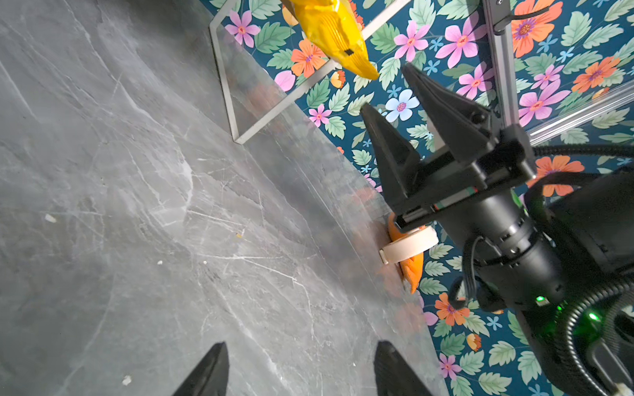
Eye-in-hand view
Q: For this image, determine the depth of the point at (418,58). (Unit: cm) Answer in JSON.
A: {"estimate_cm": 59.1}
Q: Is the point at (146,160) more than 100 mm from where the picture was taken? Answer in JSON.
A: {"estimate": true}
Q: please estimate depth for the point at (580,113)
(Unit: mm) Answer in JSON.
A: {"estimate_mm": 749}
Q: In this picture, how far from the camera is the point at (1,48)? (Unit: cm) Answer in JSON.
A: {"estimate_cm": 16.7}
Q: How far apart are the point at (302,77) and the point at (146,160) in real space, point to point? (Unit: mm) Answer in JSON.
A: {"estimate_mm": 433}
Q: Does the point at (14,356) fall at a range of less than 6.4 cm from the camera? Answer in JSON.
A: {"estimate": false}
